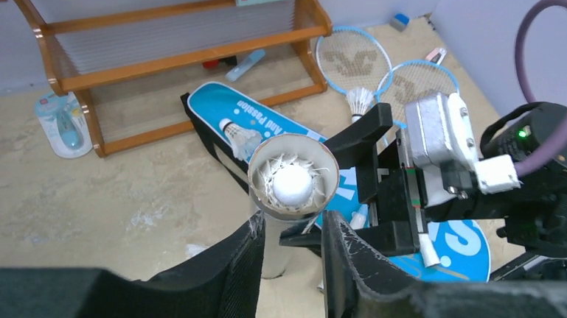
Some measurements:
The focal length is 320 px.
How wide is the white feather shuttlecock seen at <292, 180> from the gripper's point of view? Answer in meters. 0.043 metres
